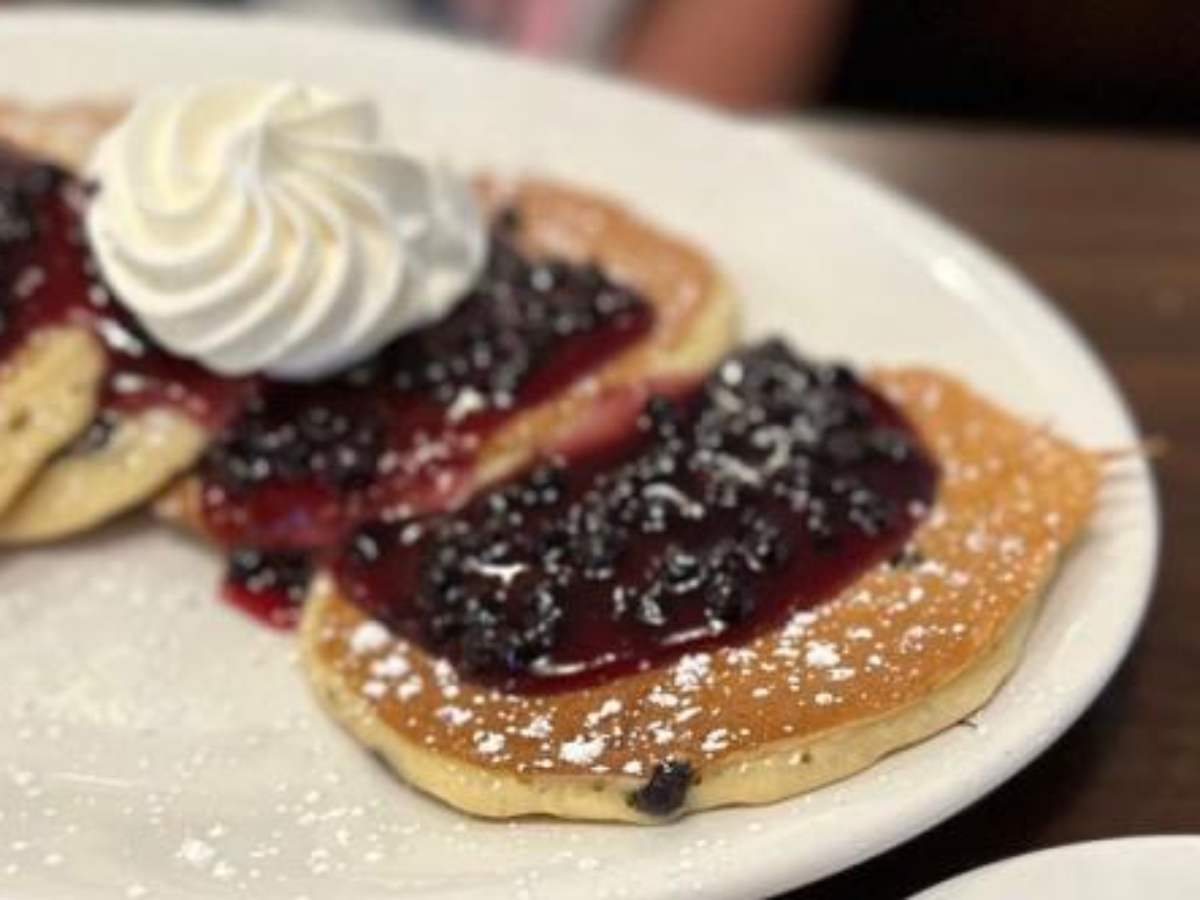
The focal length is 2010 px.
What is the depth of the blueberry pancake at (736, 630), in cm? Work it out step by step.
Opposite edges: (424, 796), (1123, 454)
Real size: about 12.8 cm
Size in the image = sqrt((1123 - 424)^2 + (796 - 454)^2) = 778 px
Distance from the camera = focal length * real size / size in the image = 2010 * 12.8 / 778 = 33.1 cm
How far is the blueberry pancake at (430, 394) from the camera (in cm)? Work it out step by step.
Opposite edges: (159, 513), (679, 235)
Real size: about 11.1 cm
Size in the image = sqrt((679 - 159)^2 + (513 - 235)^2) = 590 px
Distance from the camera = focal length * real size / size in the image = 2010 * 11.1 / 590 = 37.8 cm
